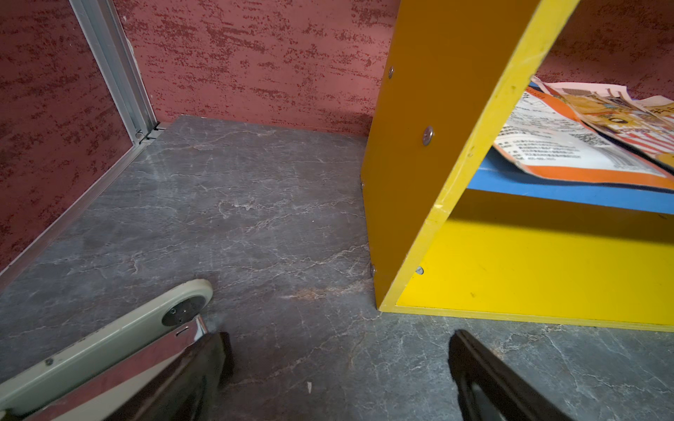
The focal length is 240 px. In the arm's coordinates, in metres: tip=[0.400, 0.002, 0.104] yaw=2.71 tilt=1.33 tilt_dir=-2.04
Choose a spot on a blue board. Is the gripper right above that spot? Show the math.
Blue board: pixel (499, 177)
Where the gripper would land: (315, 404)
Offset right in the picture ≈ 0.079 m
Offset up in the picture ≈ 0.061 m
Picture right, in the arm's axes = (cos(yaw), sin(yaw)) = (cos(2.71), sin(2.71)) = (-0.908, 0.418)
Picture up, in the arm's axes = (-sin(yaw), cos(yaw)) = (-0.418, -0.908)
Move = offset right × picture right + offset up × picture up = 0.079 × (-0.908, 0.418) + 0.061 × (-0.418, -0.908) = (-0.097, -0.022) m
Target = tip + move = (0.400, 0.002) + (-0.097, -0.022) = (0.303, -0.020) m
Distance to move = √((-0.097)² + (-0.022)²) = 0.099 m
Lined up (within 0.02 m)? 0.099 ≥ 0.02, so no
